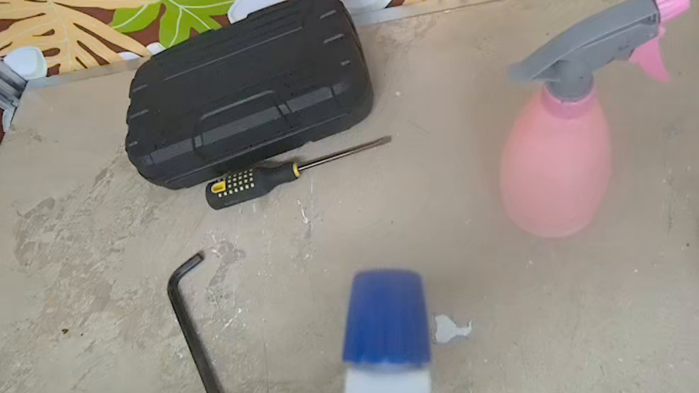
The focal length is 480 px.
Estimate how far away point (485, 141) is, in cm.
45.4
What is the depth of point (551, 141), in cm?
31.1
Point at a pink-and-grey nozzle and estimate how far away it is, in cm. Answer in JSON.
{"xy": [593, 43], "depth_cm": 25.1}
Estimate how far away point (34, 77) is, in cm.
68.6
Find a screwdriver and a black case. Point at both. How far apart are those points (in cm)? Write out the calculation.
Screwdriver: pixel (286, 173), depth ≈ 47.4 cm
Black case: pixel (250, 87), depth ≈ 45.7 cm
Difference across the image ≈ 8.3 cm
Depth difference = 47.4 - 45.7 = 1.7 cm
Distance = √(difference across the image² + depth difference²) = √(8.3² + 1.7²) = 8.5 cm
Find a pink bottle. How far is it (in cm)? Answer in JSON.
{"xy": [554, 167], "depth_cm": 32.4}
